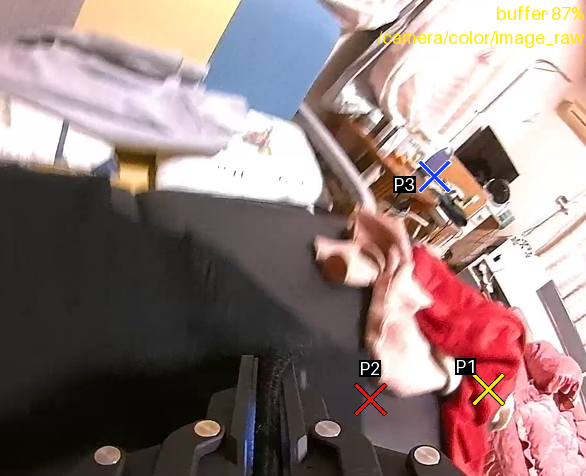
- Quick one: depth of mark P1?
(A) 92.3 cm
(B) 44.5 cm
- B
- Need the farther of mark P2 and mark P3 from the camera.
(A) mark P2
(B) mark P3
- B
